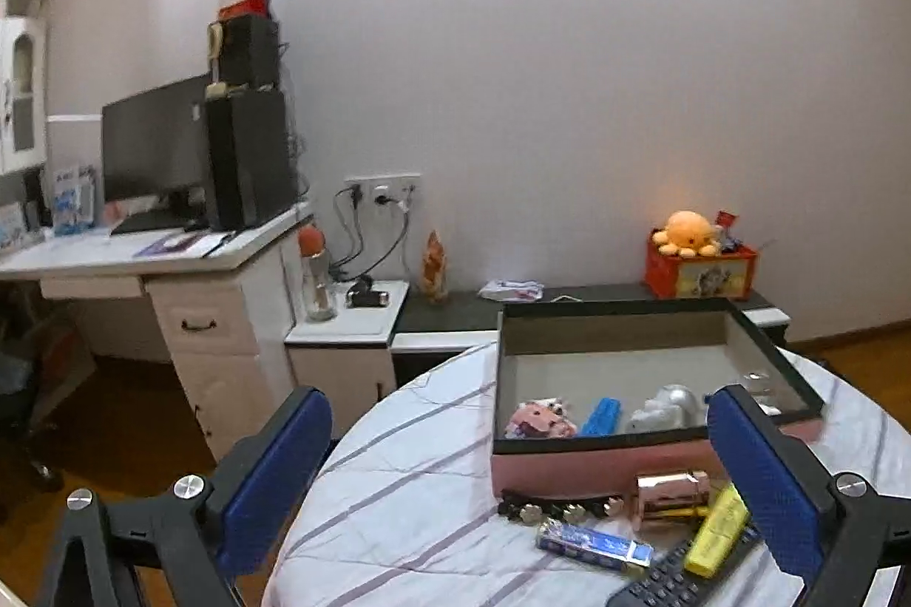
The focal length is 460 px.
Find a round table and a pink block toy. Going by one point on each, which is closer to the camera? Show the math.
Round table: pixel (415, 585), depth ≈ 23.4 cm
Pink block toy: pixel (538, 418), depth ≈ 33.9 cm
Depths: 23.4 < 33.9
Closer to the camera: round table
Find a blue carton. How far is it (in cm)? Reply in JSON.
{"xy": [601, 416], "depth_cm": 38.8}
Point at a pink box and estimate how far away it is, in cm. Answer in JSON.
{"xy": [638, 464], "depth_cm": 31.0}
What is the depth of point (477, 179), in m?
1.404
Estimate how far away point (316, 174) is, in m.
1.357
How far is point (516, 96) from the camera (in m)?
1.331
